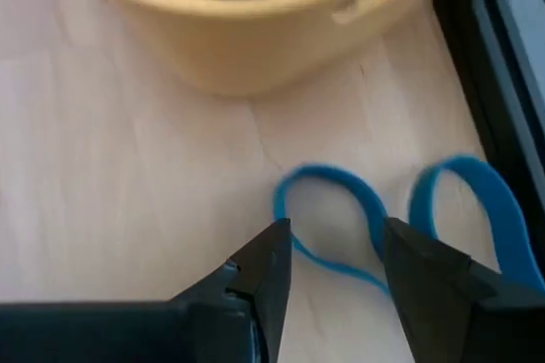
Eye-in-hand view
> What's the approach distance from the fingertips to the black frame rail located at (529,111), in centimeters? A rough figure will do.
5
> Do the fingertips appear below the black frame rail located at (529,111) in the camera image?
yes
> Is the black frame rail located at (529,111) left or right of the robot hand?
right
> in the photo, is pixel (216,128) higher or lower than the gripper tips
higher
